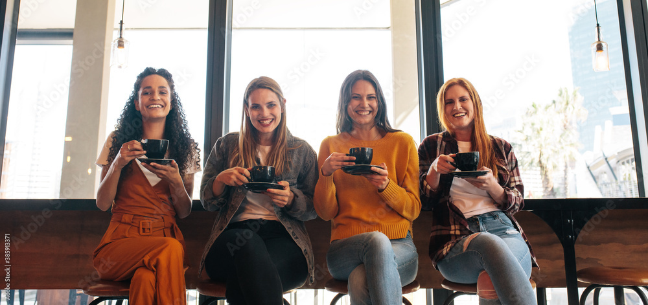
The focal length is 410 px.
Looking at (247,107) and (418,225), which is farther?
(418,225)

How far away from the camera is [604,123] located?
257cm

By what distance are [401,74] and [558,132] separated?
3.45 feet

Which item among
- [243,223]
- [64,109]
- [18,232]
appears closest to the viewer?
[243,223]

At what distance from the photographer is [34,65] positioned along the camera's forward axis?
2.64 metres

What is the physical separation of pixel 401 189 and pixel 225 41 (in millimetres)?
1518

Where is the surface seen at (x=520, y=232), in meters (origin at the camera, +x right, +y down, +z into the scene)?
(0.84, 0.34, 1.73)

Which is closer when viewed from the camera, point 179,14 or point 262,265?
point 262,265

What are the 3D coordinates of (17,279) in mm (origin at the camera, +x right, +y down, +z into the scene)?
(-1589, 658, 2107)

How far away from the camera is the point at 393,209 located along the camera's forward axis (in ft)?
5.45

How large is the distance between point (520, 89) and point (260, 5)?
1804mm

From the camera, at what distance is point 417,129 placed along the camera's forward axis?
2.52 m

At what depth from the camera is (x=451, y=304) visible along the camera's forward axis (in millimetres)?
2070

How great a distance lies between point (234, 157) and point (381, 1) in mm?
1702

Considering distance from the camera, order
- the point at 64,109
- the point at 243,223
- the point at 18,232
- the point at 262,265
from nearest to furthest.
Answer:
the point at 262,265
the point at 243,223
the point at 18,232
the point at 64,109

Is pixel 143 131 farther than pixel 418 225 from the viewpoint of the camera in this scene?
No

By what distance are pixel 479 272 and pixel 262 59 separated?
1.88 m

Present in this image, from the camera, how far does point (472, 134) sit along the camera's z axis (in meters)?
1.88

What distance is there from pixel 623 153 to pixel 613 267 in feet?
3.49

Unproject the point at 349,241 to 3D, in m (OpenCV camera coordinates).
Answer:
(0.10, 0.33, 1.51)

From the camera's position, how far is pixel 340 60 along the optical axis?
2.78m

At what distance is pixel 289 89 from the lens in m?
2.66

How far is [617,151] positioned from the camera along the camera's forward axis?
2543 millimetres
